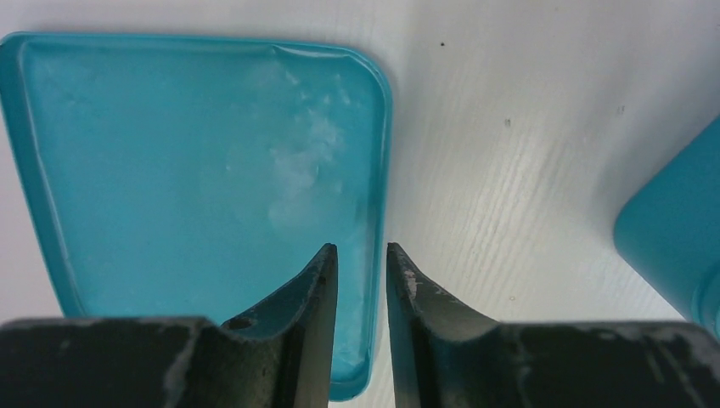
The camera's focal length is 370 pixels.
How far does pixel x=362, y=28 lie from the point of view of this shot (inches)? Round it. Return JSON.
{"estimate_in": 6}

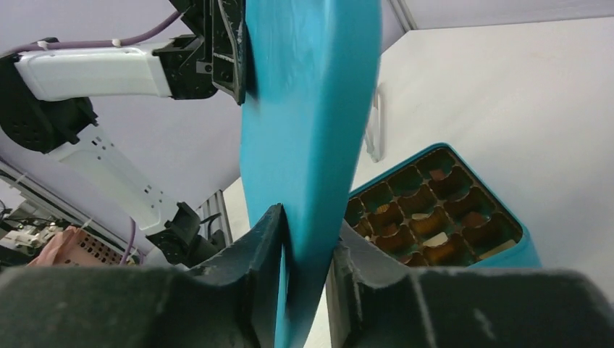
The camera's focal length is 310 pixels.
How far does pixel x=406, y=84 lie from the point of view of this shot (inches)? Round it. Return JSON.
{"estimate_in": 27}

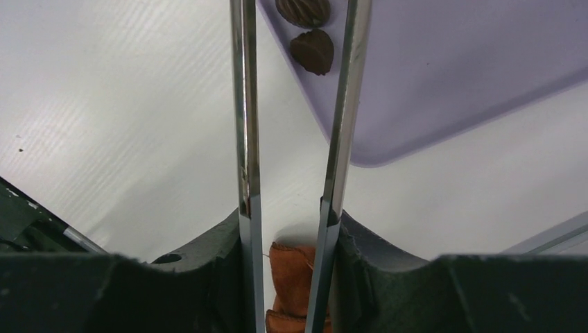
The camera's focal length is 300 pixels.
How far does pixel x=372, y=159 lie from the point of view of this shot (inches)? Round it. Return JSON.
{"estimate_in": 9}

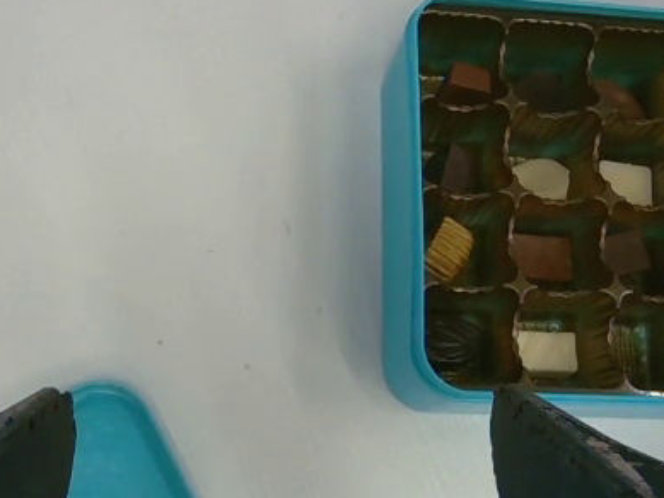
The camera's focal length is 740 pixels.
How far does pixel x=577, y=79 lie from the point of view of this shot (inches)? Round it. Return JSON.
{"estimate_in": 14}

